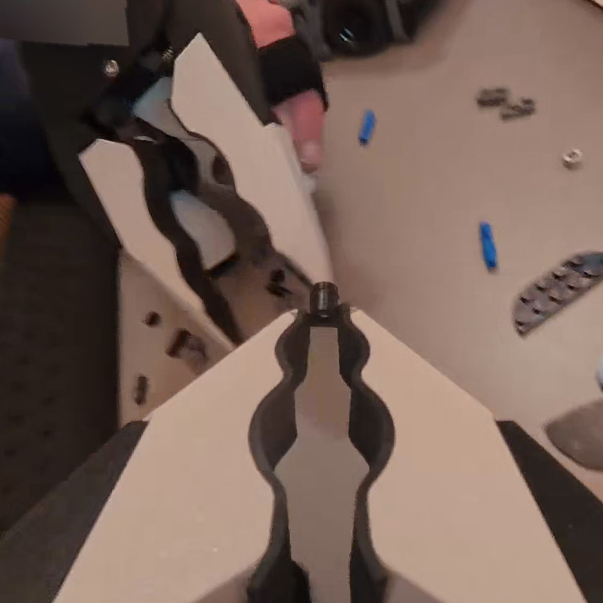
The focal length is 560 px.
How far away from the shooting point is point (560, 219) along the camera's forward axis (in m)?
0.243

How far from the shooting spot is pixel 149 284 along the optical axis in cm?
36.1

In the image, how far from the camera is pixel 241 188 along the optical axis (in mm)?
212

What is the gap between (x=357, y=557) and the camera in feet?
0.253

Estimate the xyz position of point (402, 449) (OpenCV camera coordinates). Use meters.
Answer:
(0.016, 0.024, 0.086)

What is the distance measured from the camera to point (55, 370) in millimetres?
316

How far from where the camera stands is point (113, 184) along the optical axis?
0.235 m

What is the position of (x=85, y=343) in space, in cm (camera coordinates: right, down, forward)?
(-12.2, 2.8, 32.2)

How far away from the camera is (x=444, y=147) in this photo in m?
0.309

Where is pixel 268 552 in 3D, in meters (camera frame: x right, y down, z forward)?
(-0.004, 0.033, 0.069)

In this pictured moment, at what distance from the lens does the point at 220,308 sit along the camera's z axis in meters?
0.228

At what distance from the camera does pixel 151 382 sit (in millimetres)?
302
